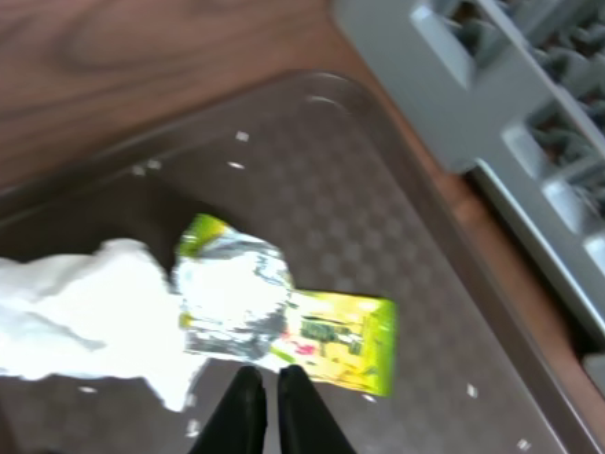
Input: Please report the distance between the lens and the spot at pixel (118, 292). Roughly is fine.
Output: 9 inches.
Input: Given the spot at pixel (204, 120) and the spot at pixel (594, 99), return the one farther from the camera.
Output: The spot at pixel (594, 99).
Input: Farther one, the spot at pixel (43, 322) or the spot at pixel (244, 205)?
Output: The spot at pixel (244, 205).
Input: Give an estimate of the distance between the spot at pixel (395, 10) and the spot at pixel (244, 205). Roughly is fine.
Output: 7 inches.
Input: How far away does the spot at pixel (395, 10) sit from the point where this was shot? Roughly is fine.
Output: 12 inches.
